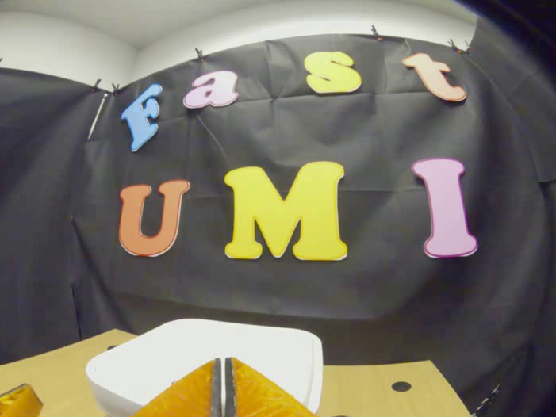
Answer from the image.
Operator: Which lies at a shorter distance from the camera: the point at (200, 158) or the point at (289, 224)?
A. the point at (200, 158)
B. the point at (289, 224)
Robot: B. the point at (289, 224)
Operator: Would you say the point at (332, 125) lies more than 40 cm from where the camera is?
A. Yes
B. No
Robot: A. Yes
Operator: Report the depth value at the point at (205, 66).
A. 44 cm
B. 92 cm
Robot: B. 92 cm
